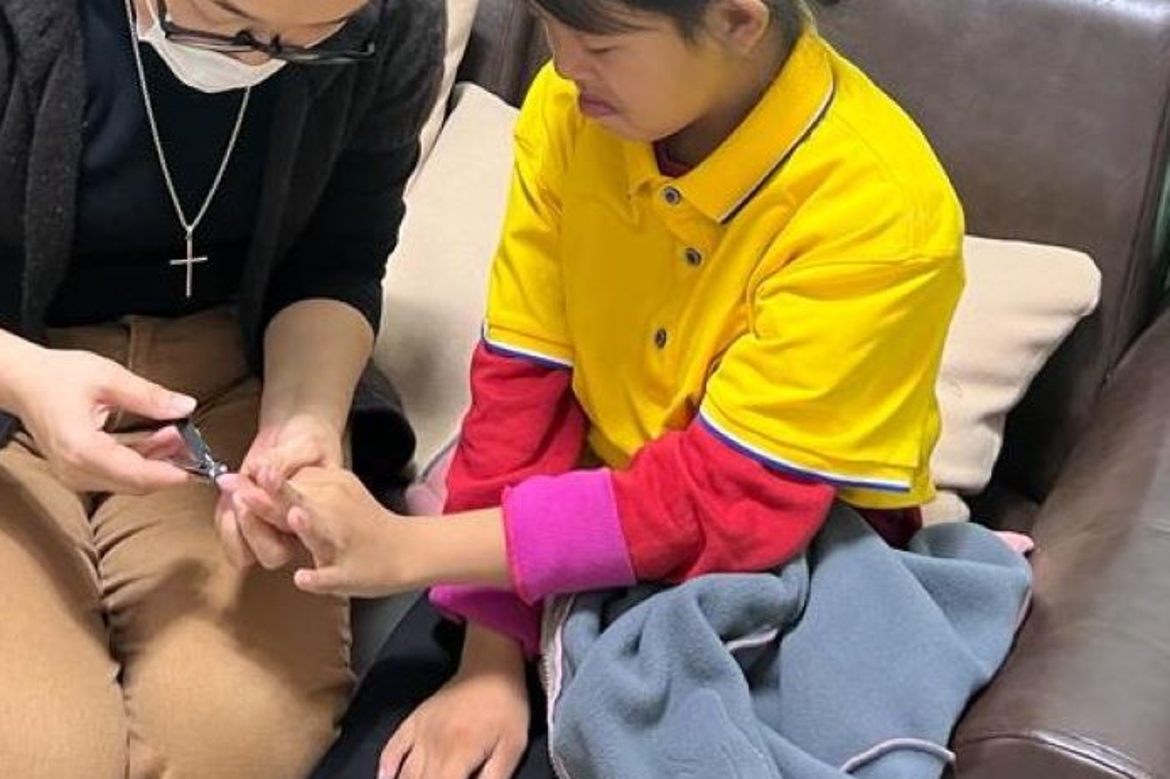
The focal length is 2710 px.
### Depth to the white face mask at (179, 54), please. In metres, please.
~1.661 m

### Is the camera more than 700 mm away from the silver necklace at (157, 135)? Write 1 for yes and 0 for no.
1

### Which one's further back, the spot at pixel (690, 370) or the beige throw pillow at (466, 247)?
the beige throw pillow at (466, 247)

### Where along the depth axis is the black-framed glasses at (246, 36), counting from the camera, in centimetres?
~162.2 cm

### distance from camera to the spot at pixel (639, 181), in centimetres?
~162.7 cm

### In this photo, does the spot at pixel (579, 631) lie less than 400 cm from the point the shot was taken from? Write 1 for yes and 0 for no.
1

